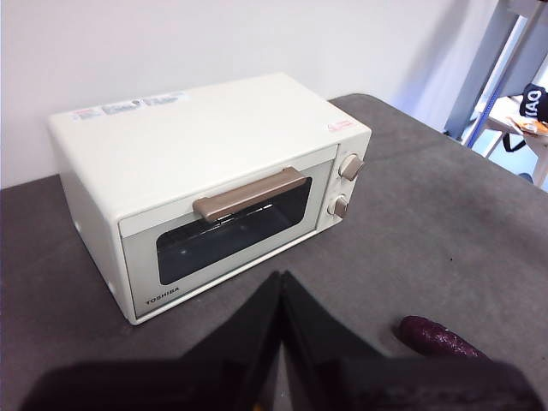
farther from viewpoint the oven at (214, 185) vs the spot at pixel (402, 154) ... The spot at pixel (402, 154).
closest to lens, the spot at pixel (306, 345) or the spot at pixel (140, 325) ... The spot at pixel (306, 345).
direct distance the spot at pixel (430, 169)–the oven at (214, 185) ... 61.1 centimeters.
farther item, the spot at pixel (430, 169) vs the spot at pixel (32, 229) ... The spot at pixel (430, 169).
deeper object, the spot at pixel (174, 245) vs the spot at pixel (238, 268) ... The spot at pixel (238, 268).
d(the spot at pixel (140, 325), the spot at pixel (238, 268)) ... 14.3 centimeters.
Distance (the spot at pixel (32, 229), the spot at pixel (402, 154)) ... 74.0 centimeters.
